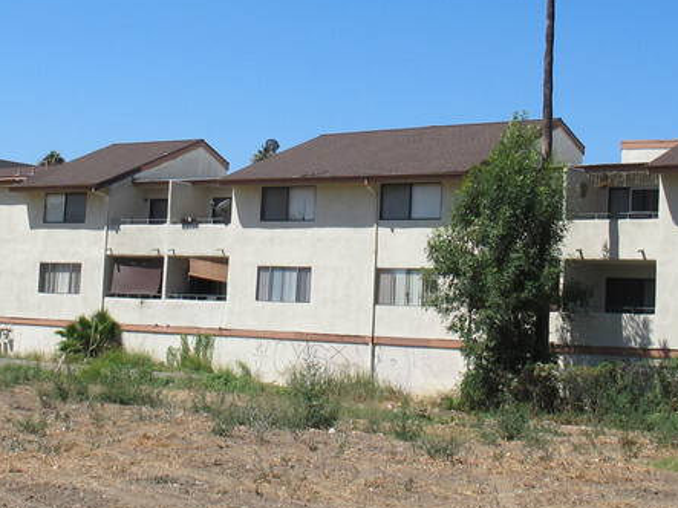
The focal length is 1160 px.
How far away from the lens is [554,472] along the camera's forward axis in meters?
19.3

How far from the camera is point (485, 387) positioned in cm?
3204

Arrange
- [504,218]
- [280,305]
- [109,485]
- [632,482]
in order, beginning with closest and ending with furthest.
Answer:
[109,485] < [632,482] < [504,218] < [280,305]

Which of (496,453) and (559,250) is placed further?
(559,250)

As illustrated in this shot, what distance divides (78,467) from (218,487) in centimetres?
239

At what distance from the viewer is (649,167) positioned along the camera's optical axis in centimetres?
3384

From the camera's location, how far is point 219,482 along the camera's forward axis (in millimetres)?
16397

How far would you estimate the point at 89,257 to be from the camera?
1744 inches

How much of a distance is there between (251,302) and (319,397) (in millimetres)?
15163

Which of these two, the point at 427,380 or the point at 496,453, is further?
the point at 427,380

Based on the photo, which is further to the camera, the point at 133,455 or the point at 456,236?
the point at 456,236

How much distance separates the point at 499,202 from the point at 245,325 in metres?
12.3

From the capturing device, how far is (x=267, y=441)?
70.4ft

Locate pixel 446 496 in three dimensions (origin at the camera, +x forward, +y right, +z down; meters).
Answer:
(16.39, 1.48, 3.38)

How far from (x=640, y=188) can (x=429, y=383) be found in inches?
361

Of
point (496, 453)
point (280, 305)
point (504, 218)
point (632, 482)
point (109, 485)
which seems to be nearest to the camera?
point (109, 485)

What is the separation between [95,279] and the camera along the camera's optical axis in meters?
44.1

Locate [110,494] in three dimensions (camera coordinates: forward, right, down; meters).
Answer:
(14.77, -2.91, 3.06)

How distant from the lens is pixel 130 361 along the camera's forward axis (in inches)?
1586

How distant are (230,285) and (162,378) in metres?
6.96

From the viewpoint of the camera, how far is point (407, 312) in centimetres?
3755

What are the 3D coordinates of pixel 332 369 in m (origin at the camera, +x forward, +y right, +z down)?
(37.83, -0.22, 3.74)

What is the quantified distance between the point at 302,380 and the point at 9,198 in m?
21.9
